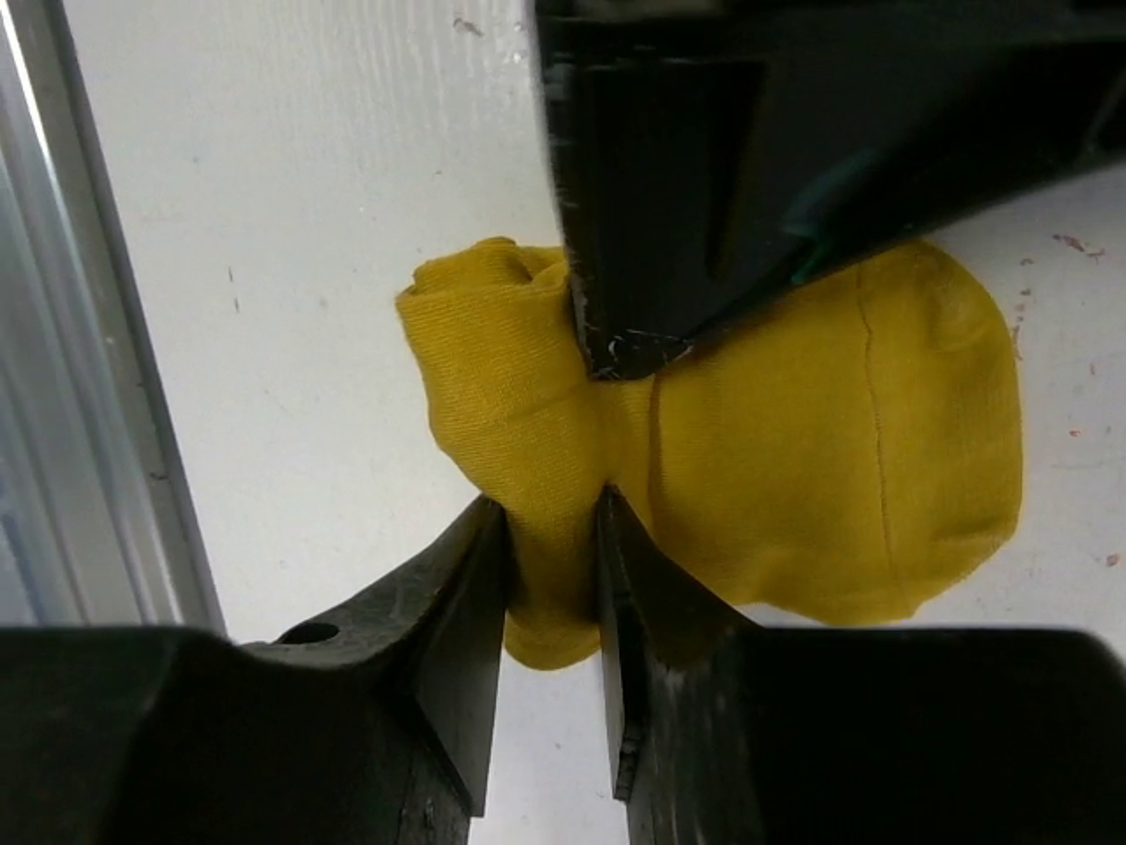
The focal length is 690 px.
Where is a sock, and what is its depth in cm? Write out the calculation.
Location: (808, 460)
Opposite edges: (455, 463), (1017, 385)
Size in pixels = √((1017 - 455)² + (463 - 385)²) = 567 px
Physical size ≈ 10.6 cm
Depth = focal length × physical size / size in pixels = 690 × 10.6 / 567 = 12.9 cm
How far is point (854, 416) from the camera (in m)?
0.135
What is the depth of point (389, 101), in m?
0.153
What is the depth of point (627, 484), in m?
0.144
